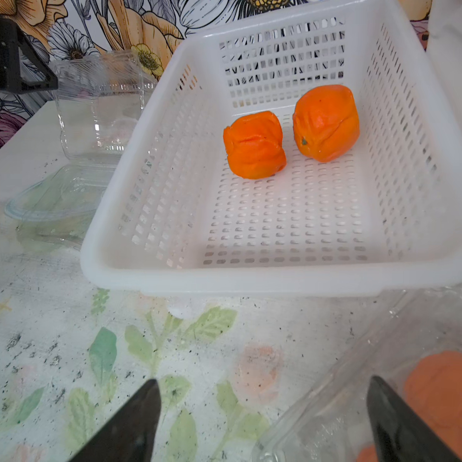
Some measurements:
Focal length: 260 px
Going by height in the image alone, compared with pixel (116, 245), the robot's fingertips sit lower.
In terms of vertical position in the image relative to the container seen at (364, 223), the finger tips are further down.
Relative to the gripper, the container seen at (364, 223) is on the right.
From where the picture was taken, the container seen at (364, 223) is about 27 centimeters away.
